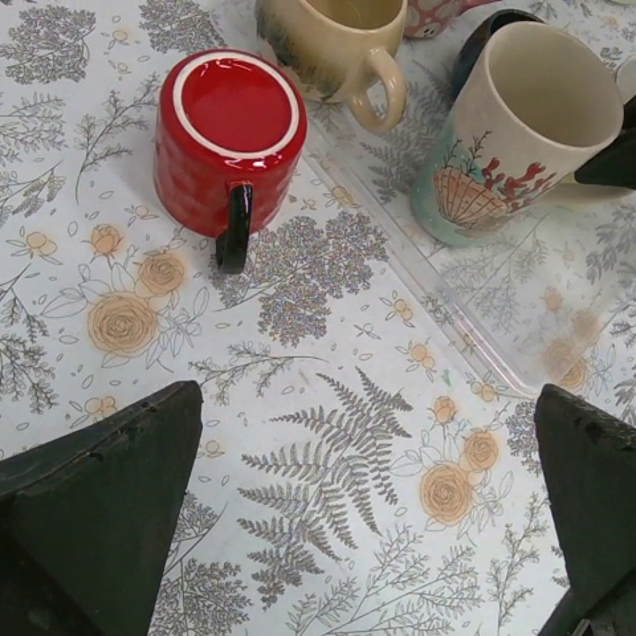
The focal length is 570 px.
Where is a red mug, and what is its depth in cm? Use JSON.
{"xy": [231, 133], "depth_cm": 31.3}
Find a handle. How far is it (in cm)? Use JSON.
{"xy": [231, 245], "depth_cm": 33.3}
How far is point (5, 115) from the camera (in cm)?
35.5
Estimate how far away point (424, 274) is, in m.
0.431
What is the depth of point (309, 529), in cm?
35.2
